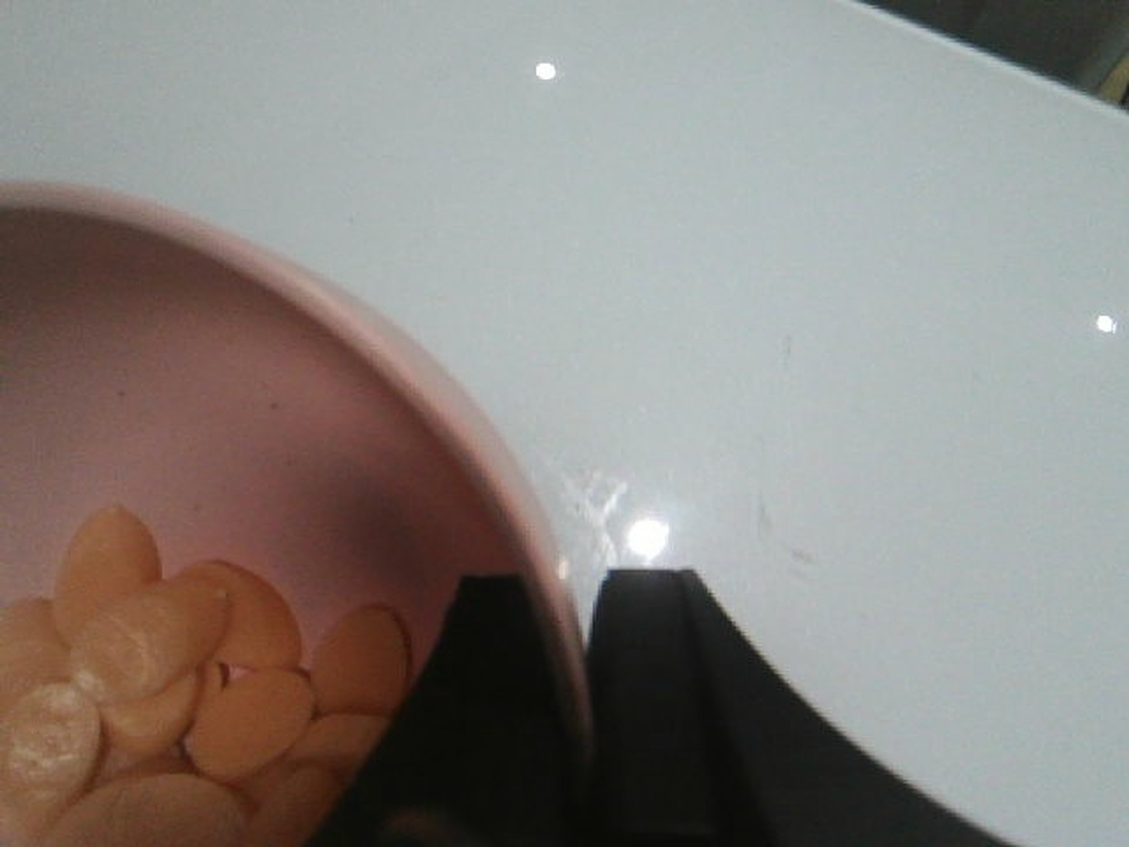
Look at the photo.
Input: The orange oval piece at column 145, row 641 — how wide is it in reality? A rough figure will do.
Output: Around 17 millimetres across.
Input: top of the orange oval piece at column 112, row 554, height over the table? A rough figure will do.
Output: It reaches 166 millimetres.
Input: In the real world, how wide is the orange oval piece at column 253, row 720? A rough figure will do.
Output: About 15 millimetres.
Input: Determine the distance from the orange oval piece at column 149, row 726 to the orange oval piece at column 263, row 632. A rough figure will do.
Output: Close to 24 millimetres.
